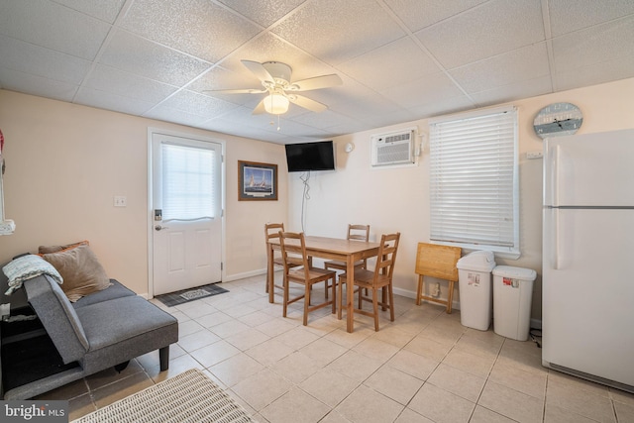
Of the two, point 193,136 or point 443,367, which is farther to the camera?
point 193,136

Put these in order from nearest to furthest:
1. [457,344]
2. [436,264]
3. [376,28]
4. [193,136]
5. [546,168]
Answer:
[376,28] → [546,168] → [457,344] → [436,264] → [193,136]

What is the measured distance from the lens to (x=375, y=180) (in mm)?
4016

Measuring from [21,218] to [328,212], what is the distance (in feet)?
12.0

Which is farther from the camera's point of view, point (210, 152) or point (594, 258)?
point (210, 152)

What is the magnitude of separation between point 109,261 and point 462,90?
4290 mm

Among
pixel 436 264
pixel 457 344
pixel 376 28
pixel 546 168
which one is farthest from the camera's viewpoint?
pixel 436 264

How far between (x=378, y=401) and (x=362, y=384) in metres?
0.18

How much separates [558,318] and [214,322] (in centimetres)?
302

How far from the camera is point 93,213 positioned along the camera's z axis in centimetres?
314

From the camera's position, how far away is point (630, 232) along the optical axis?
1.79 m

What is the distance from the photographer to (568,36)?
69.4 inches

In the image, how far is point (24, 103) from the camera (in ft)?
8.89

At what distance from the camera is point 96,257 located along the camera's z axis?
9.74 feet

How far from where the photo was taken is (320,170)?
181 inches

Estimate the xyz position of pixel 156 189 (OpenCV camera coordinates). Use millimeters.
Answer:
(-2128, -288, 3631)

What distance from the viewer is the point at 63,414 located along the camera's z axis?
158 cm

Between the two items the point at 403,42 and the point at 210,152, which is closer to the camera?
the point at 403,42

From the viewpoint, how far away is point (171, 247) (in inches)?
149

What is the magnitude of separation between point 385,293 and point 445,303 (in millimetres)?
747

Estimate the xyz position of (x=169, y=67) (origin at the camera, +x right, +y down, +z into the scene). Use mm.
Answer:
(-1174, -1146, 2191)

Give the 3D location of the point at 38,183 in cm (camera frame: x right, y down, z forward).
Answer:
(-284, -28, 280)

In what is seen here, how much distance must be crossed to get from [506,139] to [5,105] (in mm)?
5025
